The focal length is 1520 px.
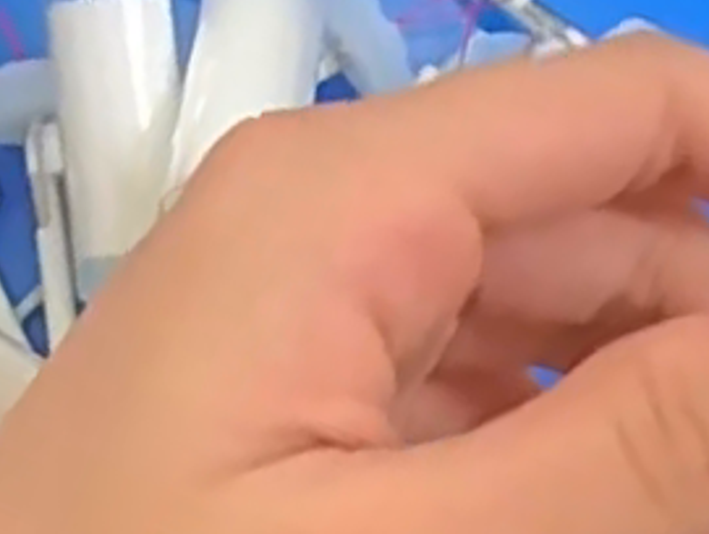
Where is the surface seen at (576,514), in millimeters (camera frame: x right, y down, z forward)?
(19, 21, 130)

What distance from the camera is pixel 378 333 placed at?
14.3 cm

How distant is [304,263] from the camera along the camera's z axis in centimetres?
13.8

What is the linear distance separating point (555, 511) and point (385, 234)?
3.0 cm

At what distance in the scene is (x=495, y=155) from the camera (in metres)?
0.147

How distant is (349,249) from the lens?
140 millimetres

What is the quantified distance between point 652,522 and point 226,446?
3.7cm

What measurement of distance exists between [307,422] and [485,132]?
0.033 m

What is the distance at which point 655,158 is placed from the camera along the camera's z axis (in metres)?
0.157

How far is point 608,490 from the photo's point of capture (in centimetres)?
13.0

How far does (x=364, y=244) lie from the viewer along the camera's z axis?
14.0 centimetres

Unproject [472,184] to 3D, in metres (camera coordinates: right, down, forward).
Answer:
(0.011, -0.008, 0.147)

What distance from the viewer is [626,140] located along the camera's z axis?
0.507 ft

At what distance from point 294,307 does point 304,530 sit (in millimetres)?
20

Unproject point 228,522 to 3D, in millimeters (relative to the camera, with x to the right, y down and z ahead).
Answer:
(-11, 22, 130)

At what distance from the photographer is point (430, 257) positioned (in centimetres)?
14.6

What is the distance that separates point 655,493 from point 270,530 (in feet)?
0.107

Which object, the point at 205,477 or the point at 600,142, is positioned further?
the point at 600,142

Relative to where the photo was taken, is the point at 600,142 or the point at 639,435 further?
the point at 600,142
